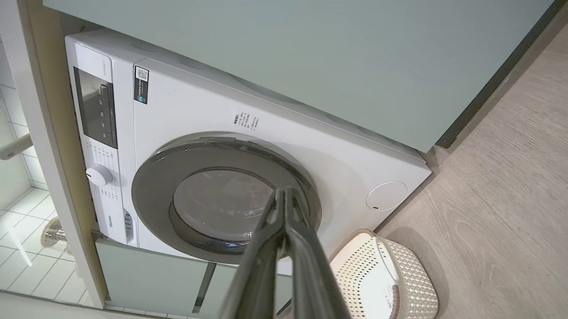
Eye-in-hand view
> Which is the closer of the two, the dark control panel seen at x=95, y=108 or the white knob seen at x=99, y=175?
dark control panel
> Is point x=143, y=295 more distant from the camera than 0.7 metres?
yes
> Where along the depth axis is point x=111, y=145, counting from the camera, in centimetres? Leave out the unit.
49.0
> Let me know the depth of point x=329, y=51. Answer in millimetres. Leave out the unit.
374
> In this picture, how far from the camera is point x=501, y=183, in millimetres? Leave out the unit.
418
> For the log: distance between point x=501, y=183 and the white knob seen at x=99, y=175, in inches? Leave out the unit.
35.4
